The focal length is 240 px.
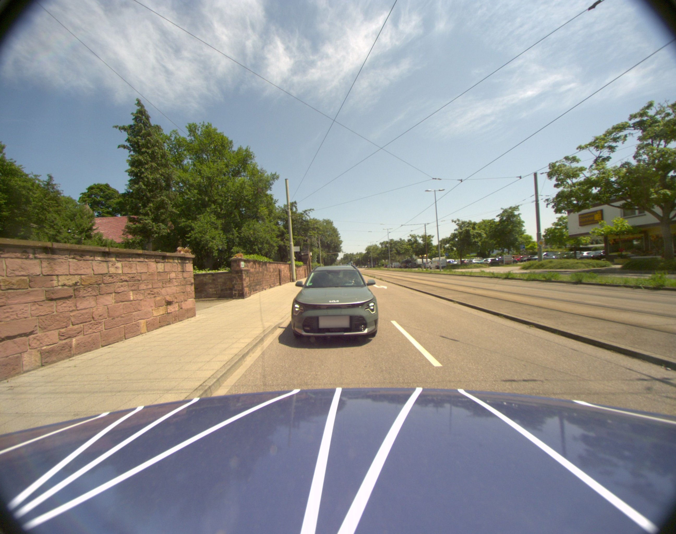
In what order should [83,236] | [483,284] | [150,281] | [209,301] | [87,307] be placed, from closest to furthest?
[87,307] < [150,281] < [209,301] < [483,284] < [83,236]

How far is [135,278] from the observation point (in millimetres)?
5449

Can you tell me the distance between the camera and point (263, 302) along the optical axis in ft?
38.0

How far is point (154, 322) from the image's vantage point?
19.4 ft

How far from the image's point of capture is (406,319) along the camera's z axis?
7.13 metres

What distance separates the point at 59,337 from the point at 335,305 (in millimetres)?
4613

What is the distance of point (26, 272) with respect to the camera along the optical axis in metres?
3.57

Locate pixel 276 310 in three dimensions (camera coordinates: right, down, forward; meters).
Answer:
(-2.44, 1.58, 9.13)

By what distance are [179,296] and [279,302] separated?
16.4ft

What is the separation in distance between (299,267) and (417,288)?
1743cm

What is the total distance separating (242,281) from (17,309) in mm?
8546

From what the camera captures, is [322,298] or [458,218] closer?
[322,298]

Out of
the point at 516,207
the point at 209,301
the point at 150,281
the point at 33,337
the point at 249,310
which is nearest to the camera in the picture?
the point at 33,337

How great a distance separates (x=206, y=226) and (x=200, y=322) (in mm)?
18895

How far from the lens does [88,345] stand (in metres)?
4.34

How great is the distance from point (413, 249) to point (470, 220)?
20685 mm

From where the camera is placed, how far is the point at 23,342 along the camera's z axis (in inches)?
136

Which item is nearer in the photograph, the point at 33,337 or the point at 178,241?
the point at 33,337

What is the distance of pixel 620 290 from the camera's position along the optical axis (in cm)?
943

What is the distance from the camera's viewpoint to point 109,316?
4.77 metres

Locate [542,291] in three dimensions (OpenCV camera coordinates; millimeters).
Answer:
(9256, 988, 10803)

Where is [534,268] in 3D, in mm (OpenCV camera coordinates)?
(20964, -173, 25546)
